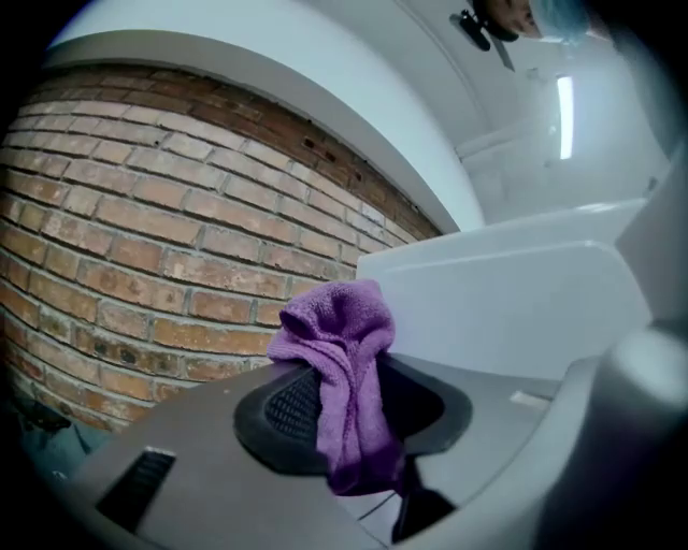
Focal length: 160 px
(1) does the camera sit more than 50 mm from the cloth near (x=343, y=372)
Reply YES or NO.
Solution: YES.
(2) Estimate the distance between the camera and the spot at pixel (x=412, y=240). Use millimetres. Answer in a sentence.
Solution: The spot at pixel (x=412, y=240) lies at roughly 689 mm from the camera.
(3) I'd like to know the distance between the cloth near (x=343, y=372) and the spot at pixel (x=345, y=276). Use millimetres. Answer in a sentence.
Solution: The distance of the cloth near (x=343, y=372) from the spot at pixel (x=345, y=276) is about 349 mm.
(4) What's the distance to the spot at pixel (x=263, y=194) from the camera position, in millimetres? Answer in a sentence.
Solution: The image puts the spot at pixel (x=263, y=194) at a depth of 312 mm.
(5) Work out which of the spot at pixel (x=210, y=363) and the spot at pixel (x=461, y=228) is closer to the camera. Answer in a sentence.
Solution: Between the spot at pixel (x=210, y=363) and the spot at pixel (x=461, y=228), the one that comes first in depth is the spot at pixel (x=210, y=363).
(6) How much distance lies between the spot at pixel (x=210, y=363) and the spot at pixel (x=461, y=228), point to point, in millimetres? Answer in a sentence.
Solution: A straight line from the spot at pixel (x=210, y=363) to the spot at pixel (x=461, y=228) would be 1192 mm long.
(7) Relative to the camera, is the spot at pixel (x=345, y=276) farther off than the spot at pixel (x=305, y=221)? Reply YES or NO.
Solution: YES.
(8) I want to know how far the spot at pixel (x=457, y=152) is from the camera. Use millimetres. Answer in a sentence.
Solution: The camera is separated from the spot at pixel (x=457, y=152) by 1426 mm.
